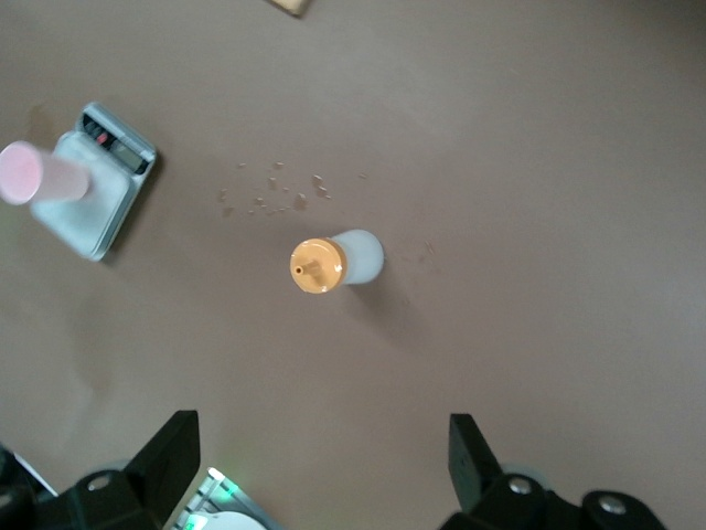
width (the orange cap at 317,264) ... 0.054 meters
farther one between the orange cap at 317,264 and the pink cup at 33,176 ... the pink cup
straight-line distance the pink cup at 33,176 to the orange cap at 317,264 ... 0.420 meters
